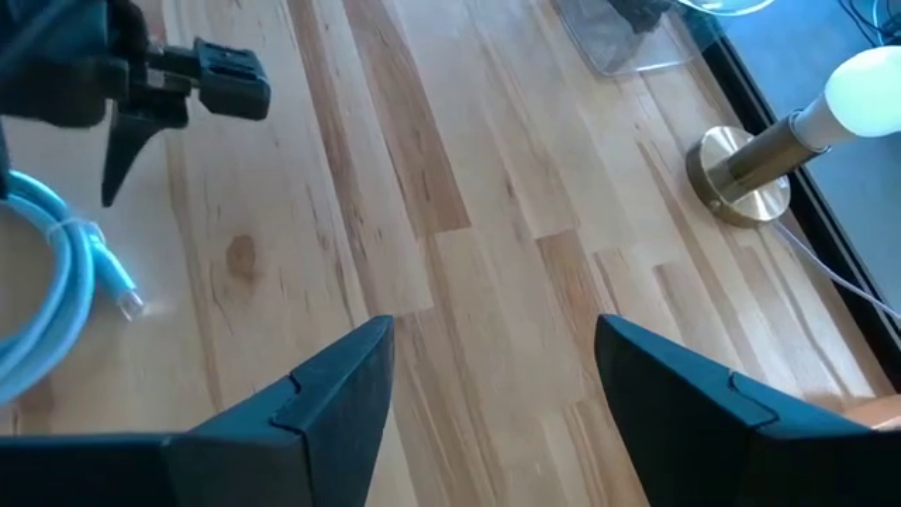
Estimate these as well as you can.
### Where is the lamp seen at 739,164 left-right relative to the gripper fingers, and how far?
0.233m to the right, approximately.

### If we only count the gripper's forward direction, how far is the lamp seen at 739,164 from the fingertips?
0.302m more.

